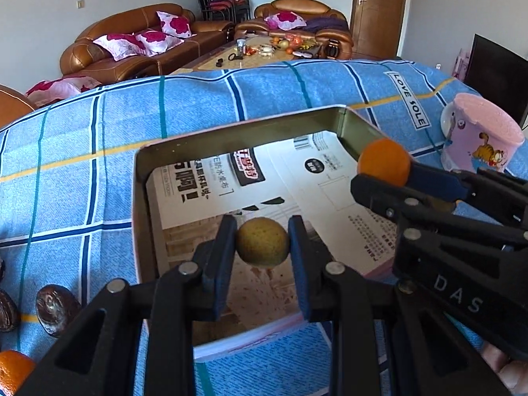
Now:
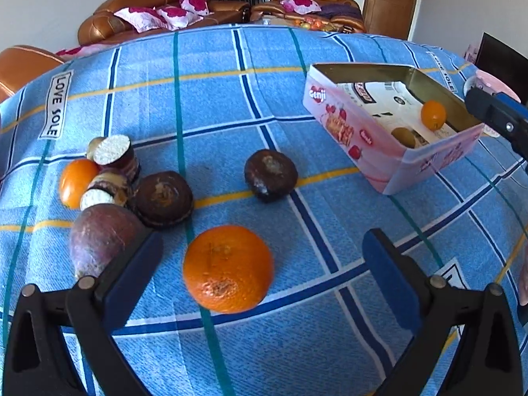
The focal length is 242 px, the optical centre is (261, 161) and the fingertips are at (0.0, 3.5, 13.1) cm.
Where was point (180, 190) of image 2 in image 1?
[5, 307]
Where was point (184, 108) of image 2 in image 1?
[39, 206]
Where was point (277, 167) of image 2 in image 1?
[55, 309]
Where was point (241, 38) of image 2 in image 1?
[98, 109]
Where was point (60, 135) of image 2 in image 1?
out of view
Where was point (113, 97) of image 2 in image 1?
out of view
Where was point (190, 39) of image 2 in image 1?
[54, 117]
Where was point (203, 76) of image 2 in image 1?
[59, 164]
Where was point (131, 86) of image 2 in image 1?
[10, 176]
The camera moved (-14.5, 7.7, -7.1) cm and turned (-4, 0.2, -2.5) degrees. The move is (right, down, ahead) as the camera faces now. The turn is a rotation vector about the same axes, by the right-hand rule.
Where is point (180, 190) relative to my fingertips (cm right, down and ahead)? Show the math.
Same point in image 1: (5, 307)
Lens distortion: too large to triangulate
Depth by eye ≈ 14.5 cm
Right of the camera ≈ -5.1 cm
Down from the camera ≈ 1.8 cm
From the fingertips = (right, down, depth) − fingertips = (-5.1, 1.8, 14.5) − (0.0, 3.5, 13.1) = (-5.1, -1.7, 1.4) cm
Between the fingers? no
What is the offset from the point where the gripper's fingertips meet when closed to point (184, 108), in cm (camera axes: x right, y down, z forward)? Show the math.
Same point in image 1: (39, 206)
Lens distortion: too large to triangulate
Depth by eye ≈ 23.3 cm
Right of the camera ≈ -7.9 cm
Down from the camera ≈ -5.4 cm
From the fingertips = (right, down, depth) − fingertips = (-7.9, -5.4, 23.3) − (0.0, 3.5, 13.1) = (-7.9, -8.9, 10.2) cm
Between the fingers? no
